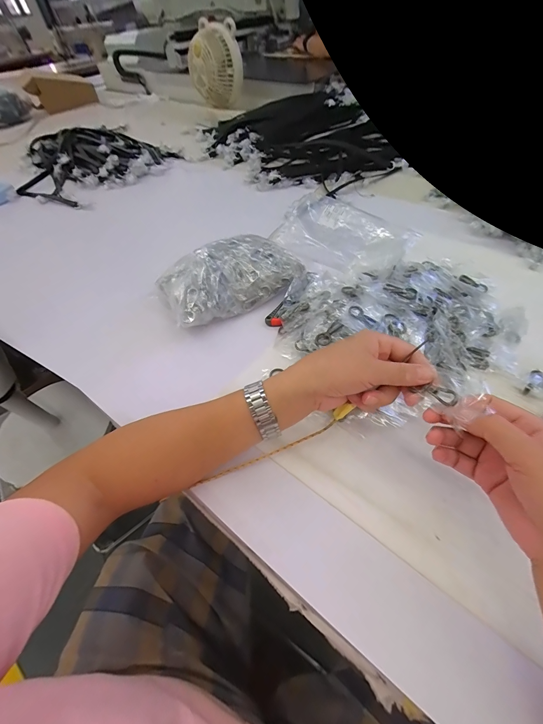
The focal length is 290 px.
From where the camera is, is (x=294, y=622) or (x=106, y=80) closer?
(x=294, y=622)

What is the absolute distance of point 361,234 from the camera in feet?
1.881

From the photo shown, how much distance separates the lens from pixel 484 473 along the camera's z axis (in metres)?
0.281

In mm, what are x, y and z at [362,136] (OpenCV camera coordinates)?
(304, -752, 971)

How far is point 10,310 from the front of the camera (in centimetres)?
109.5

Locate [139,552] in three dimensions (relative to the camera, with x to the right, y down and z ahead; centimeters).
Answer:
(-19.4, 28.2, 43.0)

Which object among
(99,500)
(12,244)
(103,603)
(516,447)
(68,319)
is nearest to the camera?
(516,447)

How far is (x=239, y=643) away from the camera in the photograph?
17.07 inches

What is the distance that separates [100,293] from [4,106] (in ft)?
3.786

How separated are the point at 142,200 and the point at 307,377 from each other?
106.3 cm

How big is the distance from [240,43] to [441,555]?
2.220m

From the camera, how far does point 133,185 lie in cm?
95.1

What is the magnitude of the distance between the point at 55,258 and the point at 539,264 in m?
1.424

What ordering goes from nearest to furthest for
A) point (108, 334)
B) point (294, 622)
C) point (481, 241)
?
point (481, 241), point (294, 622), point (108, 334)

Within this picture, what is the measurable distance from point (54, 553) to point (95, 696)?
0.098 meters

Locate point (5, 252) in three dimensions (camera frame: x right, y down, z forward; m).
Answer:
(-0.869, -0.357, 0.951)

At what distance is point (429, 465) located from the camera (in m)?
0.334

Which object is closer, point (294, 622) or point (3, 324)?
point (294, 622)

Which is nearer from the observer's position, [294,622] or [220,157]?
[294,622]

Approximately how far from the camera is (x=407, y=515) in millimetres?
305

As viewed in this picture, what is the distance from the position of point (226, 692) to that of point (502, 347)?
0.571 m

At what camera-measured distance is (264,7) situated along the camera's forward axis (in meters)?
1.375

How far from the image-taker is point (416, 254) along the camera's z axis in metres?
0.575
